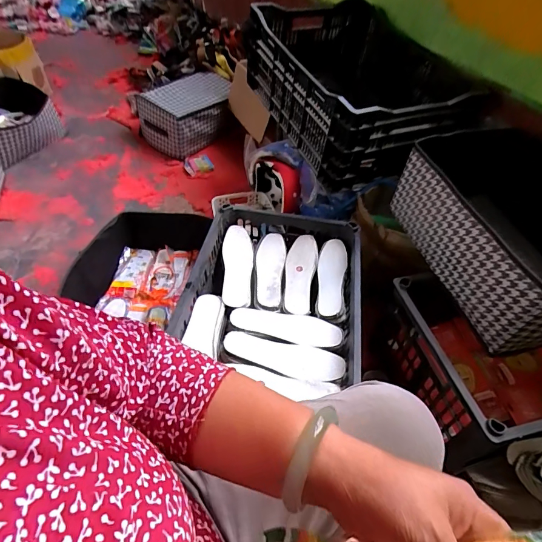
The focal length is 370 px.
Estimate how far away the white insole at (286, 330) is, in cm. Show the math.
Opposite edges: (229, 318), (344, 335)
True size ≈ 23.2 cm
Size in the image = sqrt((344 - 229)^2 + (335 - 318)^2) = 116 px
Depth = focal length * true size / size in the image = 370 * 23.2 / 116 = 74.0 cm
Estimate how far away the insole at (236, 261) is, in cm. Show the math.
Opposite edges: (237, 225), (237, 307)
True size ≈ 18.7 cm
Size in the image = 307 - 225 = 82 px
Depth = focal length * true size / size in the image = 370 * 18.7 / 82 = 84.4 cm
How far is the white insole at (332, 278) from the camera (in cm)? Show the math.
Opposite edges: (335, 238), (328, 319)
True size ≈ 17.9 cm
Size in the image = sqrt((335 - 328)^2 + (319 - 238)^2) = 81 px
Depth = focal length * true size / size in the image = 370 * 17.9 / 81 = 81.8 cm
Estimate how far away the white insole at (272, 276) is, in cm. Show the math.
Opposite edges: (273, 233), (264, 309)
True size ≈ 17.5 cm
Size in the image = sqrt((273 - 264)^2 + (309 - 233)^2) = 77 px
Depth = focal length * true size / size in the image = 370 * 17.5 / 77 = 84.1 cm
